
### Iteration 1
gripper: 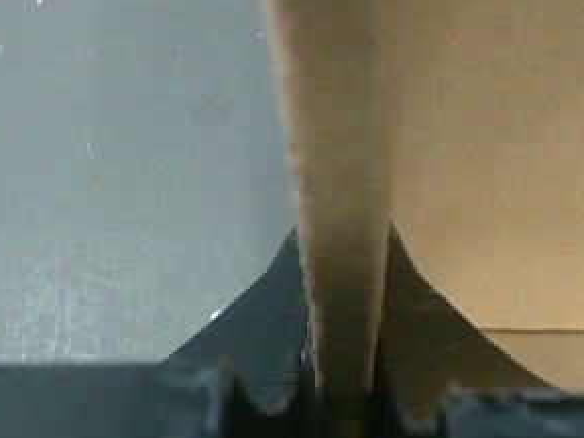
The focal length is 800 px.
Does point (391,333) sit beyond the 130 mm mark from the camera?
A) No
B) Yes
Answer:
A
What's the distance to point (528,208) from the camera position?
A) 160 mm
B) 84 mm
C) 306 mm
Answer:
A
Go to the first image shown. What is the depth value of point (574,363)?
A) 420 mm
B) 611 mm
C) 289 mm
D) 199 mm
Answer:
D
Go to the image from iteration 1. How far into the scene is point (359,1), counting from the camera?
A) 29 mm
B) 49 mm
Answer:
B

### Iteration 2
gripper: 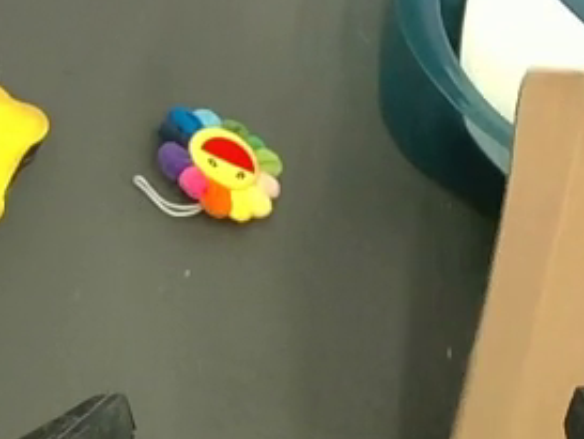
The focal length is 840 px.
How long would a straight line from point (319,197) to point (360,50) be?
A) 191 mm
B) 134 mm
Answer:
B
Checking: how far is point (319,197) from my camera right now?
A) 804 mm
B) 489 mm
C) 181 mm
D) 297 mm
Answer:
B

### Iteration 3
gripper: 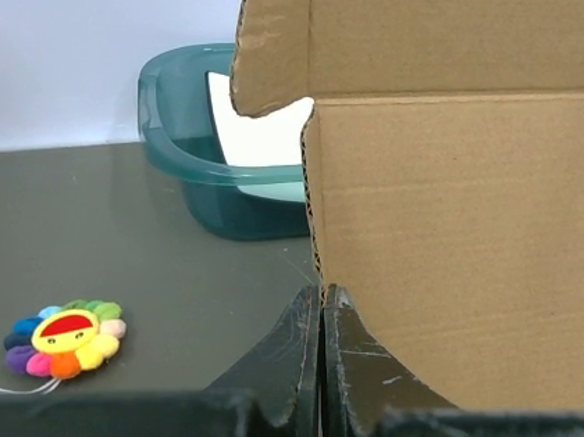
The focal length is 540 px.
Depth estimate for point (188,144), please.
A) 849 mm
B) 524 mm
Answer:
B
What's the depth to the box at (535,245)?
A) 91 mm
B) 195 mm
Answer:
B
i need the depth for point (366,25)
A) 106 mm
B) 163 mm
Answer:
B
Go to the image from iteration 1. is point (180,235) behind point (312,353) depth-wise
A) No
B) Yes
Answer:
B
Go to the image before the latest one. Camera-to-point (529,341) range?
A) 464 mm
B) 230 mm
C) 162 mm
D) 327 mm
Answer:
D
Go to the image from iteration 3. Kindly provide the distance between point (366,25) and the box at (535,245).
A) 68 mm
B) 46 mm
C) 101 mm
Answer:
C
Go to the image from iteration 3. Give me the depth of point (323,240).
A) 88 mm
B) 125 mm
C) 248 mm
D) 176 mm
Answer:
D
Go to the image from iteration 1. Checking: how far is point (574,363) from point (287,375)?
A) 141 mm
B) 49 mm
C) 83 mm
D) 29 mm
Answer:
A
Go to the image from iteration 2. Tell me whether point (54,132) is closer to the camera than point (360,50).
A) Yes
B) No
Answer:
A
